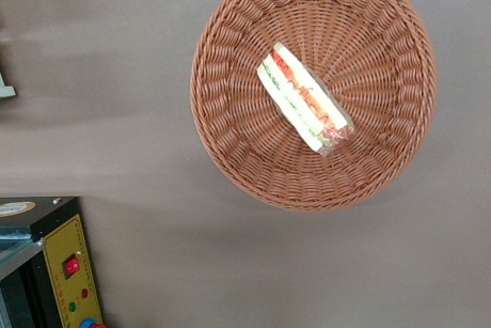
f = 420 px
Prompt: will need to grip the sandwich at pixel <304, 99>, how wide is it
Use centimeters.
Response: Probably around 5.5 cm.

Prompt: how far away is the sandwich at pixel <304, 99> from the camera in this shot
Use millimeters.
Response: Its depth is about 456 mm.

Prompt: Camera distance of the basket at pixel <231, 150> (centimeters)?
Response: Depth: 54.0 cm.

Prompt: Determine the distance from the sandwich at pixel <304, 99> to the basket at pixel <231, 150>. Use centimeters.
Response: I get 13.2 cm.

